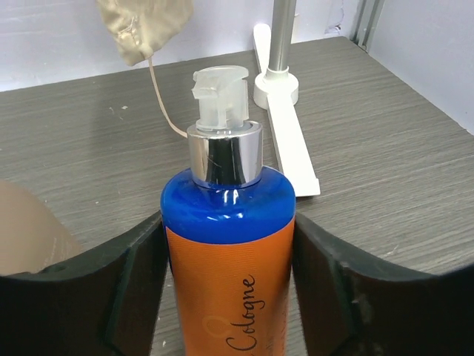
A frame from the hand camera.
- Robot, is the blue bottle under 3.5 cm from your finger tips?
= no
